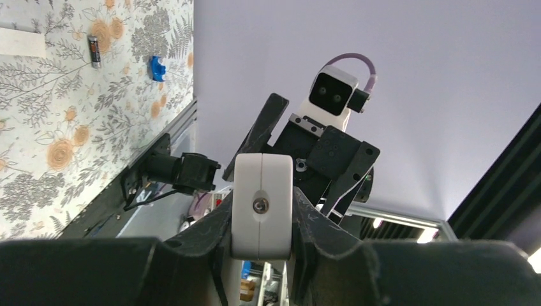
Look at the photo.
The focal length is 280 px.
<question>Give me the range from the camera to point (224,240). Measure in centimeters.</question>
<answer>7.9 centimeters</answer>
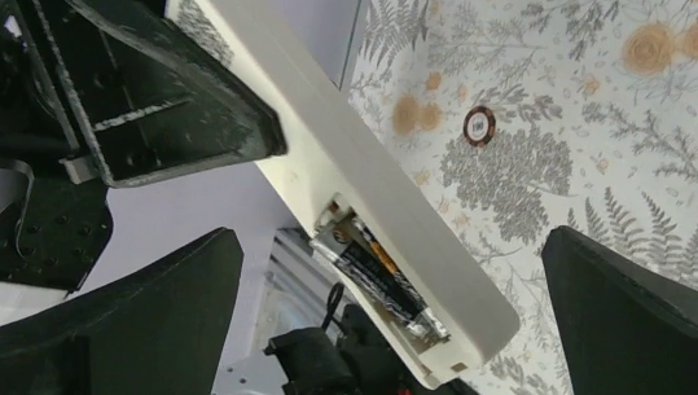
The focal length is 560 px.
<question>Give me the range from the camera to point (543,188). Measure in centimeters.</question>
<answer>47.6 centimeters</answer>
